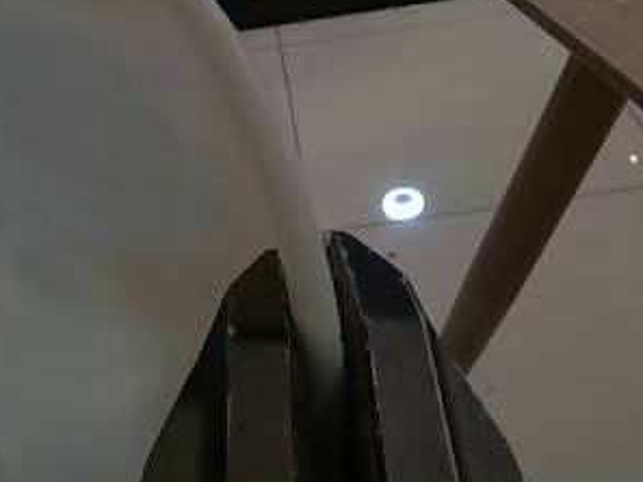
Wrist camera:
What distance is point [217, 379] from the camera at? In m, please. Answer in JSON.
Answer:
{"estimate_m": 0.078}
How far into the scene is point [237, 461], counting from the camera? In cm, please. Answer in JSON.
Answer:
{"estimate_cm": 7.1}
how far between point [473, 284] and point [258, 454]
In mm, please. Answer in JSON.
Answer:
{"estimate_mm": 691}
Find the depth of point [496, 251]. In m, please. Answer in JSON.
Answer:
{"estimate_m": 0.715}
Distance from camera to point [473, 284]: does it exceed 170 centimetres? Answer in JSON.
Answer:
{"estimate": false}
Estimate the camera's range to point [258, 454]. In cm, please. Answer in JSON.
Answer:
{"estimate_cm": 7.1}
